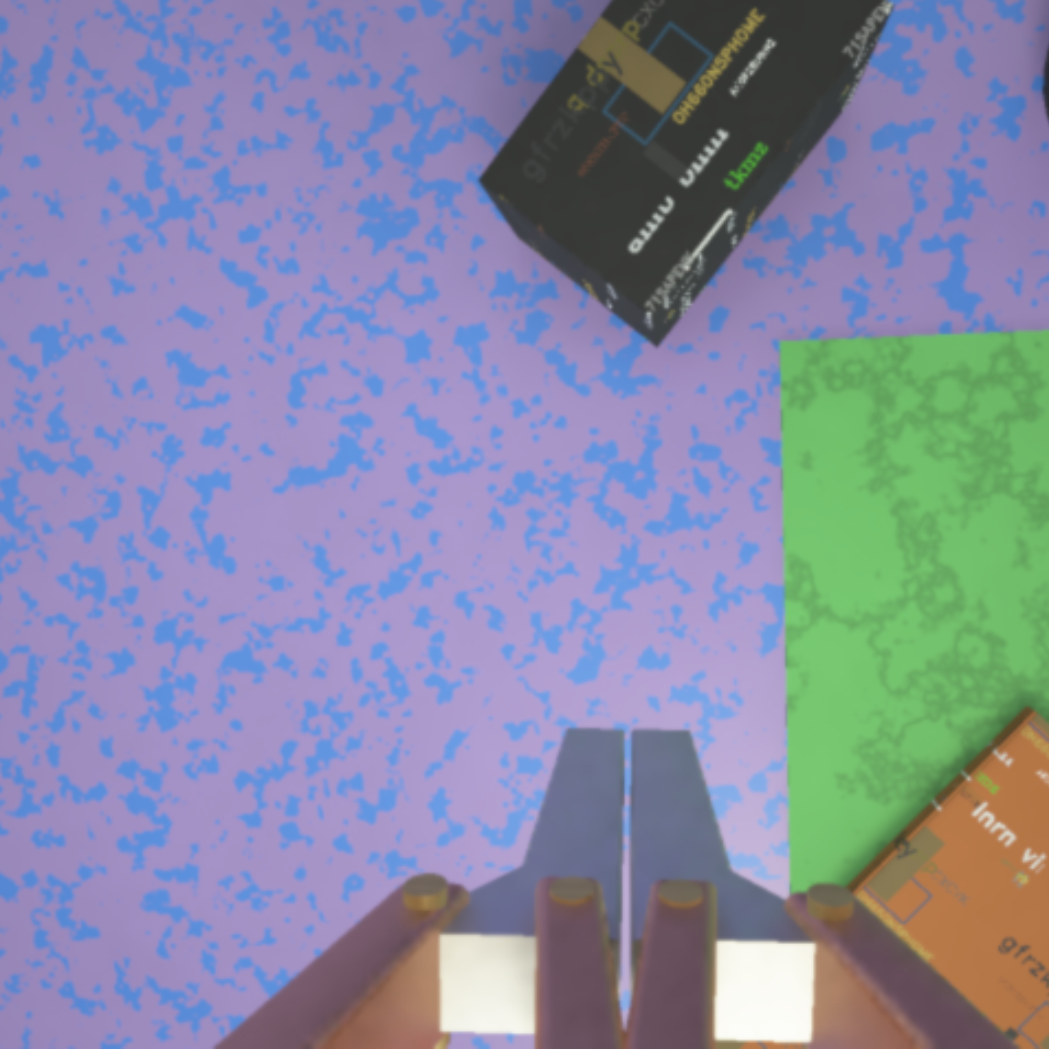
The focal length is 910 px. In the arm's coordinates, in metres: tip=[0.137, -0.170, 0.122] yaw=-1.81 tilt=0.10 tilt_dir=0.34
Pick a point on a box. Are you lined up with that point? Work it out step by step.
Box: at (678, 137)
Going straight down, the gripper lands at: (659, 591)
Offset right in the picture: about 0.006 m
Offset up in the picture: about 0.149 m
Picture right, in the arm's axes = (cos(yaw), sin(yaw)) = (cos(-1.81), sin(-1.81)) = (-0.237, -0.972)
Picture up, in the arm's axes = (-sin(yaw), cos(yaw)) = (0.972, -0.237)
Move = offset right * picture right + offset up * picture up = 0.006 * (-0.237, -0.972) + 0.149 * (0.972, -0.237) = (0.143, -0.041) m
New position = tip + move = (0.137, -0.170) + (0.143, -0.041) = (0.280, -0.211) m
Distance to move = sqrt(0.143^2 + (-0.041)^2) = 0.149 m
Lined up (within 0.02 m)? 0.149 >= 0.02, so no
